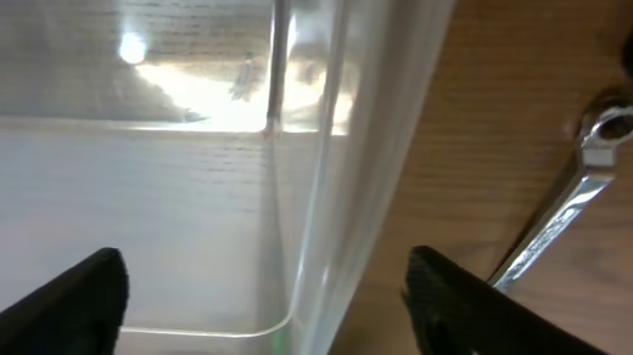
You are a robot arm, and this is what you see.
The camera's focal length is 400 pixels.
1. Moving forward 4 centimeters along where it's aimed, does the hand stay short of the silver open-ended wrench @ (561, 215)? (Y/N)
Y.
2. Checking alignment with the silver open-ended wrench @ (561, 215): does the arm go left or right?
In the photo, the silver open-ended wrench @ (561, 215) is found to the right of the gripper.
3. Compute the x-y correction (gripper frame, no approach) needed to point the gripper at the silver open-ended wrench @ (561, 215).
In the gripper's own frame, pointing the fingers straight at the silver open-ended wrench @ (561, 215) calls for a shift of 13.8 centimeters to the right and 3.7 centimeters down.
